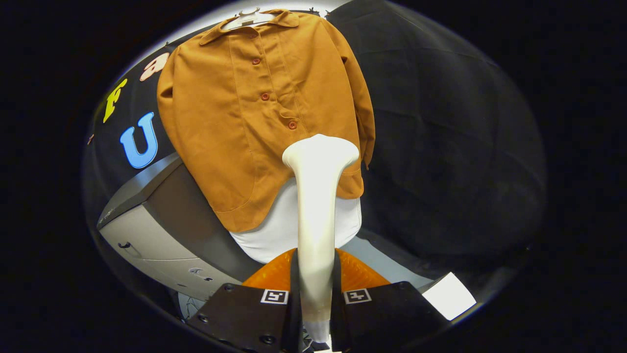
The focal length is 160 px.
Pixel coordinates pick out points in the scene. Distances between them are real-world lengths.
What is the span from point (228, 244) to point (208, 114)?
1.223 feet

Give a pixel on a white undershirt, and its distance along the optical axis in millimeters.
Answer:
[274, 230], 361 millimeters

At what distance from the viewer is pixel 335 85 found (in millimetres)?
282

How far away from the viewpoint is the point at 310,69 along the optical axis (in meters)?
0.25

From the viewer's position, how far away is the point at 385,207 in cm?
83.0

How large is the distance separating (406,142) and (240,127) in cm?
62.0

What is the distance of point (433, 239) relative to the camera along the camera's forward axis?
57.2 centimetres

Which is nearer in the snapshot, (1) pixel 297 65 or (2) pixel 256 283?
(2) pixel 256 283

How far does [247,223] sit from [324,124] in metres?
0.29

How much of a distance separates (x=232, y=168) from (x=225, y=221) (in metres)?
0.14

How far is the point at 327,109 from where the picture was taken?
30.3 centimetres

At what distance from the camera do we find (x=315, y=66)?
0.818 ft

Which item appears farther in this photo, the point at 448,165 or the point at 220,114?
the point at 448,165

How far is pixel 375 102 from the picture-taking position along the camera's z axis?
0.65m

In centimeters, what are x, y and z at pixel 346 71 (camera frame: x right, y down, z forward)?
(6.9, -29.9, 28.3)

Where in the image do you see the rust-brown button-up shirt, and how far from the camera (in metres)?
(245, 122), 0.257 metres

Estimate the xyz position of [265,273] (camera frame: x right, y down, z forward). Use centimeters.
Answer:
(-3.6, 7.3, 9.2)

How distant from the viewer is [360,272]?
93 millimetres

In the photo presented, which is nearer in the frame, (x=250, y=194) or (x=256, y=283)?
(x=256, y=283)

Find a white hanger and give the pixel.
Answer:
(247, 18)
